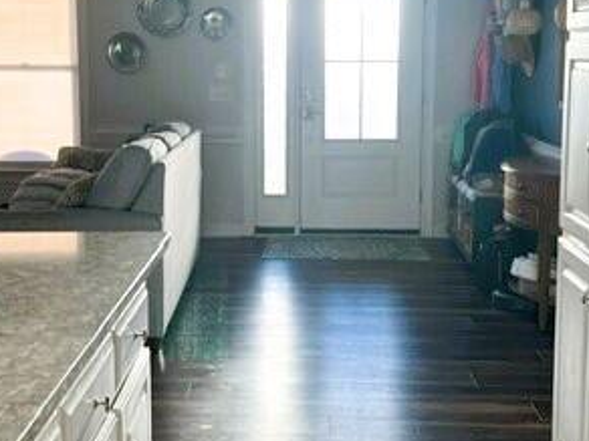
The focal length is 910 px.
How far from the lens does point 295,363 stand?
4241mm

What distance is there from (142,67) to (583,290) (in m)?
4.80

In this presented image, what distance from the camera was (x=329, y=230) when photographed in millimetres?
7119

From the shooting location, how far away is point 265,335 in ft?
15.3

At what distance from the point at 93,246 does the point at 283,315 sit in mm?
2737

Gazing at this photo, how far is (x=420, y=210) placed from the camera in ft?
23.2

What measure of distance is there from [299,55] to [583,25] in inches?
165

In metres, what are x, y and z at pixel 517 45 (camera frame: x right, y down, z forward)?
(1.43, -1.13, 5.80)

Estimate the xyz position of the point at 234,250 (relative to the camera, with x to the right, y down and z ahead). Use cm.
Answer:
(-43, 22, 661)

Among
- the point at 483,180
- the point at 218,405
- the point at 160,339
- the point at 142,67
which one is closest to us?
the point at 218,405

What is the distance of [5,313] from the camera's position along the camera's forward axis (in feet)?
5.71

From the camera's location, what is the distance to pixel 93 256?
2236mm

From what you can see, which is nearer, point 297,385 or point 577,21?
point 577,21

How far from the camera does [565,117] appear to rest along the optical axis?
300 cm

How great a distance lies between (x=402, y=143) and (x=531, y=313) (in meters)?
2.27

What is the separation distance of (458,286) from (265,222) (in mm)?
1993

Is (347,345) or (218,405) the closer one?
(218,405)

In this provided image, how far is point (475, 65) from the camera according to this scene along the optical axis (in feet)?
22.2

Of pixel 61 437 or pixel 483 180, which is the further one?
pixel 483 180

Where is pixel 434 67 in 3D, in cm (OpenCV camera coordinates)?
(106, -116, 684)

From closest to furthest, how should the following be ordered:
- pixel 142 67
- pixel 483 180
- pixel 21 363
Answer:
1. pixel 21 363
2. pixel 483 180
3. pixel 142 67

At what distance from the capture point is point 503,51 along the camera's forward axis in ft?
20.1

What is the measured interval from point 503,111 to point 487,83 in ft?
1.43
